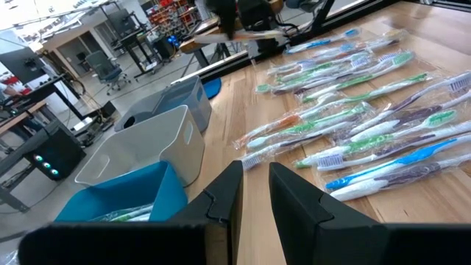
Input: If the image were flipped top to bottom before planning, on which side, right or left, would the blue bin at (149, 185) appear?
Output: left
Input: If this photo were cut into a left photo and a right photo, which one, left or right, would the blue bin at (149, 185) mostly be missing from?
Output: right
